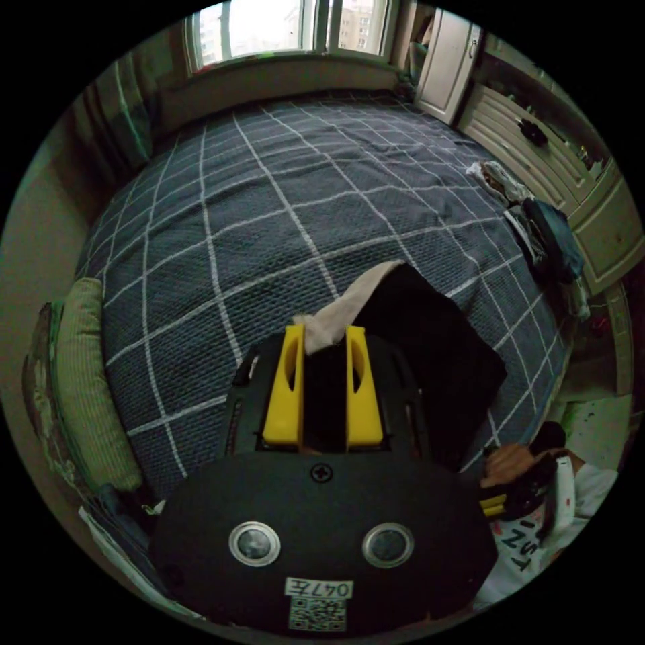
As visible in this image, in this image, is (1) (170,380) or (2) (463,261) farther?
(2) (463,261)

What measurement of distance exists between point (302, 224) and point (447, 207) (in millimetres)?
530

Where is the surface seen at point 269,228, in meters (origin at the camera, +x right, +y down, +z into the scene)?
(-0.132, -0.237, 0.400)

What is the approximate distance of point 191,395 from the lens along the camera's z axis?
30.2 centimetres

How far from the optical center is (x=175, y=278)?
360mm

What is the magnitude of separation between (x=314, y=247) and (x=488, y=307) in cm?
48.7

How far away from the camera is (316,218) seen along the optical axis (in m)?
0.42

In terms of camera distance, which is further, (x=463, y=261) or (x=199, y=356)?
(x=463, y=261)

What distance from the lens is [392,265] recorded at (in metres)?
0.35

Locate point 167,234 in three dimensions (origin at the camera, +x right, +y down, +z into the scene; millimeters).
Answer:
(-459, -275, 396)

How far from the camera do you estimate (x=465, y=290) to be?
40.3cm

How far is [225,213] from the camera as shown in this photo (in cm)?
41.4

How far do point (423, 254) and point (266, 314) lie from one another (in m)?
0.40

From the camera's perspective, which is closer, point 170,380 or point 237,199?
point 170,380

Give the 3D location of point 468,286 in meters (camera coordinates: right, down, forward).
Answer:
(0.376, -0.111, 0.408)

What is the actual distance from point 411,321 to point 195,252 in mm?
506

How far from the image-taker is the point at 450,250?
443 millimetres

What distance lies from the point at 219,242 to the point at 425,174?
0.81 metres

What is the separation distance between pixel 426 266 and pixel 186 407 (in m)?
0.62

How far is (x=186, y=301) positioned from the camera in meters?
0.35

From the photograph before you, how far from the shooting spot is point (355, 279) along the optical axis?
1.242ft
